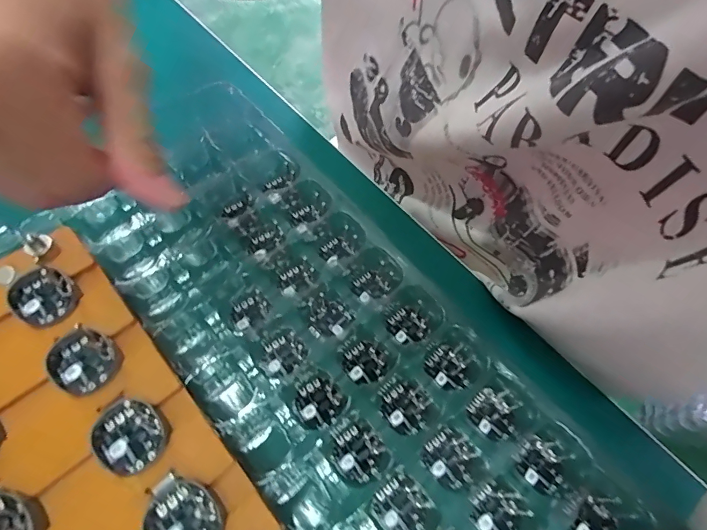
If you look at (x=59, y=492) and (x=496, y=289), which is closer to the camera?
(x=59, y=492)

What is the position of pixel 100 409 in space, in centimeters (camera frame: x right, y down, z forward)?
(-10.7, 6.1, 18.2)

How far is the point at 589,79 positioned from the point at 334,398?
7.09 inches

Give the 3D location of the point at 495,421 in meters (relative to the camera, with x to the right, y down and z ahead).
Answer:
(0.075, 0.082, 0.221)

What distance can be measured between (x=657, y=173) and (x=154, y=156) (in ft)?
0.601

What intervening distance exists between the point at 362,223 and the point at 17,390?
0.179m

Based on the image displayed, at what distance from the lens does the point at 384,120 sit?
27.7cm

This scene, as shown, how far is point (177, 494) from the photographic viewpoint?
16.5 centimetres

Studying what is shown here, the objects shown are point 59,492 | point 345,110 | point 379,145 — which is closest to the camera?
point 59,492

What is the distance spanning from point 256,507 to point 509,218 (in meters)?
0.185

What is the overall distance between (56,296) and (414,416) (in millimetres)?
184

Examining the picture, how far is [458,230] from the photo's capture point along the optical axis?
266 millimetres

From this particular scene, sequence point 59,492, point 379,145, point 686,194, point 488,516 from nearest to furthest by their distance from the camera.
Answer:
point 686,194, point 59,492, point 488,516, point 379,145

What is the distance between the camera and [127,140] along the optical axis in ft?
0.496

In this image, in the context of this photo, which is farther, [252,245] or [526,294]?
[252,245]

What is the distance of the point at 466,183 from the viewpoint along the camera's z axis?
10.89 inches

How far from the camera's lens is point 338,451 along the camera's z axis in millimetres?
212

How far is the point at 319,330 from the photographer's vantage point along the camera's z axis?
0.794 feet

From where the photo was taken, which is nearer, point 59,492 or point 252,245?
point 59,492

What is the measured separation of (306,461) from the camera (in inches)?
8.30

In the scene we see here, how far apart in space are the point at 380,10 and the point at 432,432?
24.2cm

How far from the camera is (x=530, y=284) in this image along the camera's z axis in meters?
0.237

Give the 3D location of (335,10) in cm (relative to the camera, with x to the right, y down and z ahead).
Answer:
(-1.2, -17.0, 28.5)
